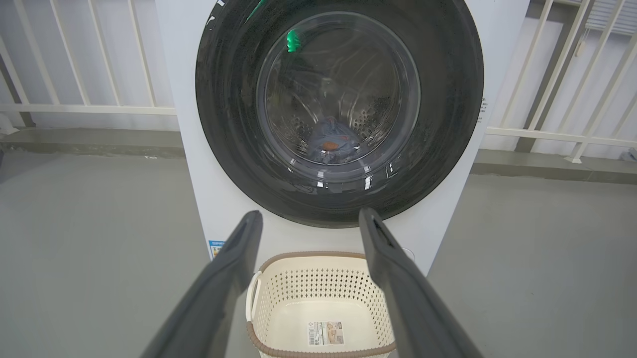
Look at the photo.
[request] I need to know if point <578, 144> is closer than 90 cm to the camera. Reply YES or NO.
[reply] NO.
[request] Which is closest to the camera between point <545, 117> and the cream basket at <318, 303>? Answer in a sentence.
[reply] Pretty sure it's the cream basket at <318, 303>.
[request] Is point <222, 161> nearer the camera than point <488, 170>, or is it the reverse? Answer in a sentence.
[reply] Point <222, 161> sits closer.
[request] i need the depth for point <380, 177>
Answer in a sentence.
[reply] The camera is 47.7 cm from point <380, 177>.
